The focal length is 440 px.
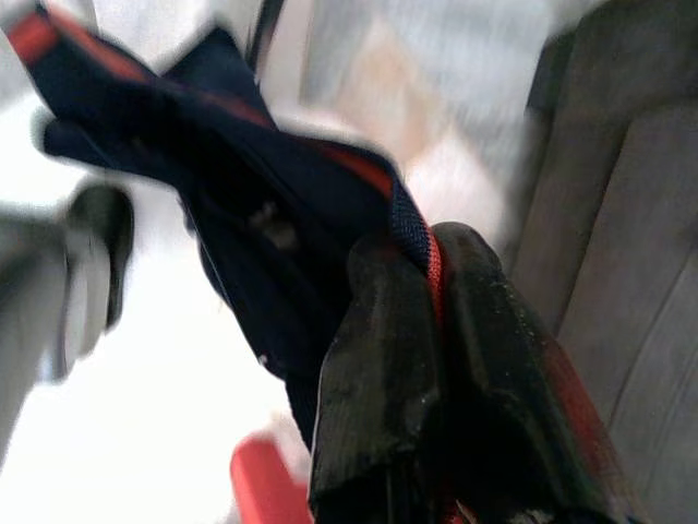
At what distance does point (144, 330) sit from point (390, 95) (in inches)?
18.35

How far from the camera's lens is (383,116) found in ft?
2.069

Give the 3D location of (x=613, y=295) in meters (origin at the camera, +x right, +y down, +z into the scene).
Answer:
(0.282, 0.046, 0.471)

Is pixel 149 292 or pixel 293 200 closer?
pixel 293 200

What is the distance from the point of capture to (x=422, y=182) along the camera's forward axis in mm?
677

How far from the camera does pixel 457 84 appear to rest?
0.668 metres

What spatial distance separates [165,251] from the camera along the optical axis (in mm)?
568

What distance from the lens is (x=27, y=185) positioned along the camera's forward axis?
0.496 metres

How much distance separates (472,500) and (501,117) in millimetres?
735

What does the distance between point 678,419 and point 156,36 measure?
0.678 meters

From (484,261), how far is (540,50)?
77.5cm

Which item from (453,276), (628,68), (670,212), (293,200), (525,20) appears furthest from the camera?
(525,20)

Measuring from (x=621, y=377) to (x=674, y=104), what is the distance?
0.934ft

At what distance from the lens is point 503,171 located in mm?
737

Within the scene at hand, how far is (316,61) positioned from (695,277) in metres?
0.486

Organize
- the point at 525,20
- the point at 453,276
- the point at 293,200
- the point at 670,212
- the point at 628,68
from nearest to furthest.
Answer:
1. the point at 453,276
2. the point at 293,200
3. the point at 670,212
4. the point at 628,68
5. the point at 525,20

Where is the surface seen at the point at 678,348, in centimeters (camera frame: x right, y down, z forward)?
(31.0, 9.1, 41.4)

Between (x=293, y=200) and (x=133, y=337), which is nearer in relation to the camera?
(x=293, y=200)

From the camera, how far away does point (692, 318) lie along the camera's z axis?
16.04 inches

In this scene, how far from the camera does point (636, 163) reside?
475mm

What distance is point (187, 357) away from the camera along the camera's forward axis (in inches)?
23.81

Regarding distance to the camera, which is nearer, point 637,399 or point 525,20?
point 637,399

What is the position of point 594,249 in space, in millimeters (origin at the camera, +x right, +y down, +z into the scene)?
(283, -3, 507)
